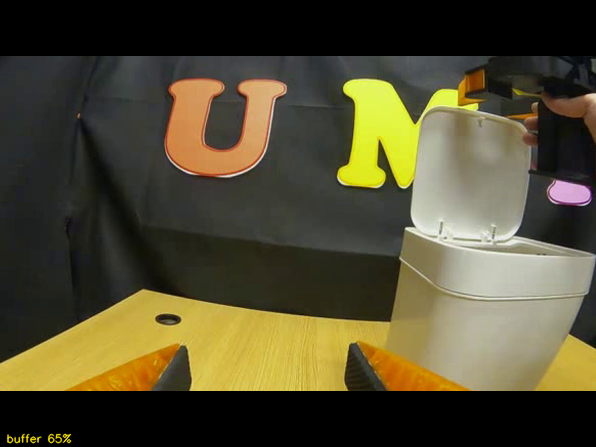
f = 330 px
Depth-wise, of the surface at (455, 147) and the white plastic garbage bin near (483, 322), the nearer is the white plastic garbage bin near (483, 322).
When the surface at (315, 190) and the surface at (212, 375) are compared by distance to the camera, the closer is the surface at (212, 375).
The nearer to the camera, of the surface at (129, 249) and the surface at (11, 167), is the surface at (11, 167).
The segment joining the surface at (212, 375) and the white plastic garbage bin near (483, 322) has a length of 33.7 cm.
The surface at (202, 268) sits 69.1 cm from the camera.
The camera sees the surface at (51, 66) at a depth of 51.4 cm.
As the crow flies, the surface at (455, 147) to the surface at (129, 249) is 71.2 cm.
